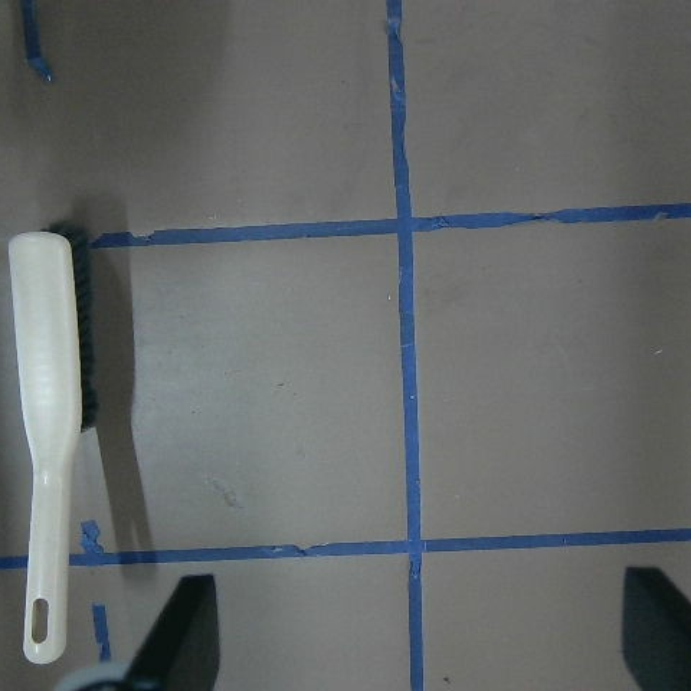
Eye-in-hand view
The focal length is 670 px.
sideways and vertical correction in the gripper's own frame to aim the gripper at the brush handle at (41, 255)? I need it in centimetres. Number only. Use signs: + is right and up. -21.6, 8.5
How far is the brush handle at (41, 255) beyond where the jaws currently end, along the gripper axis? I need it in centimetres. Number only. 26.9
